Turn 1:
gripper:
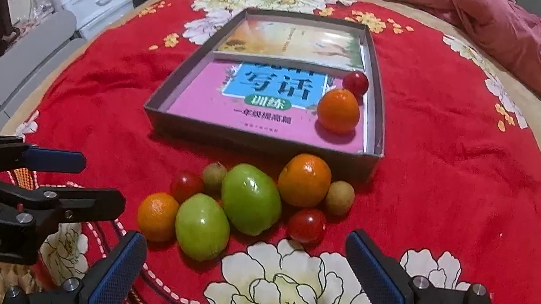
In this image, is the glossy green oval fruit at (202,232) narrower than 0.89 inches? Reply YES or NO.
NO
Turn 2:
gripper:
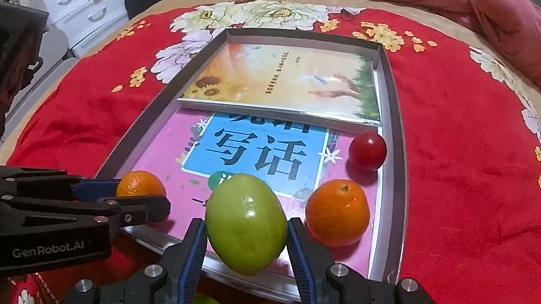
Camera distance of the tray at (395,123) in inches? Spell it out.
Seven inches
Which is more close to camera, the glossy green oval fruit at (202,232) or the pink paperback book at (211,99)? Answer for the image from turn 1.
The glossy green oval fruit
